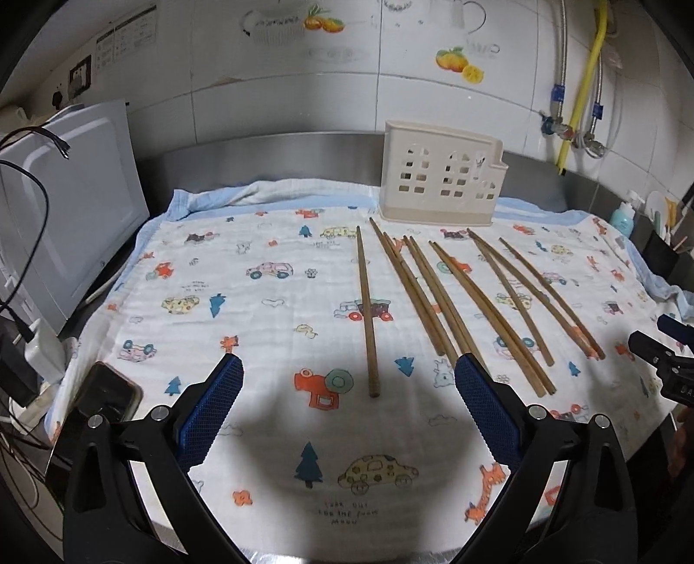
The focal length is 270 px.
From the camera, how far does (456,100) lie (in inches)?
15.12

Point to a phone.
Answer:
(108,395)

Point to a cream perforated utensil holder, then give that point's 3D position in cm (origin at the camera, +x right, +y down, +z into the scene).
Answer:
(440, 175), at (12.7, -14.8, 34.0)

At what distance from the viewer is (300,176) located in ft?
1.441

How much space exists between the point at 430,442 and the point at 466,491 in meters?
0.048

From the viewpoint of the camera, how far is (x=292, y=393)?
0.185 m

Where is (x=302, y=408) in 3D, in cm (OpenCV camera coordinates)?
(-3.4, 9.3, 17.7)

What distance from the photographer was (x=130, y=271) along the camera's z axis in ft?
0.923

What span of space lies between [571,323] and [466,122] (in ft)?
1.306

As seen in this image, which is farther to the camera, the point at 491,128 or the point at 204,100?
the point at 491,128

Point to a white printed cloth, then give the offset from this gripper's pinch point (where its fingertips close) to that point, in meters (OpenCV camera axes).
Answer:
[260,303], offset (-0.089, -0.012, 0.124)

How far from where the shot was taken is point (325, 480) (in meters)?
0.136

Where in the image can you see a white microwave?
(65, 216)

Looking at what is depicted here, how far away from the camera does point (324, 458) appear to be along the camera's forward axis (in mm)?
149

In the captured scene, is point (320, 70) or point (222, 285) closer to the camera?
point (222, 285)

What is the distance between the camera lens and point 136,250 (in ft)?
1.026

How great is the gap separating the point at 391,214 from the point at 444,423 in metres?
0.299

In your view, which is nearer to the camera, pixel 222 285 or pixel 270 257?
pixel 222 285

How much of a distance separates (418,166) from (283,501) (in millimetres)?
388

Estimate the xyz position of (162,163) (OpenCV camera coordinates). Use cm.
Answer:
(-35.7, -22.4, 38.0)

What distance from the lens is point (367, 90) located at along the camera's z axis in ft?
1.223
